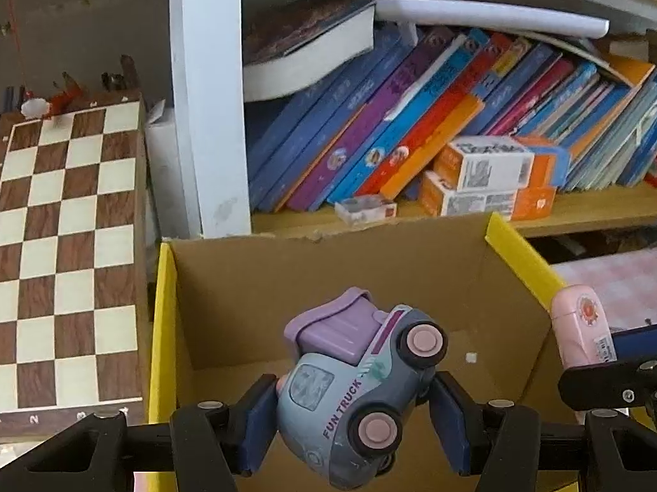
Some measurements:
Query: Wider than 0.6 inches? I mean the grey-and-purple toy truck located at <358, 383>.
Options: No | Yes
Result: Yes
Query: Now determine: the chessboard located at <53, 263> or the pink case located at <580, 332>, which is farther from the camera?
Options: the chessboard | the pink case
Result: the chessboard
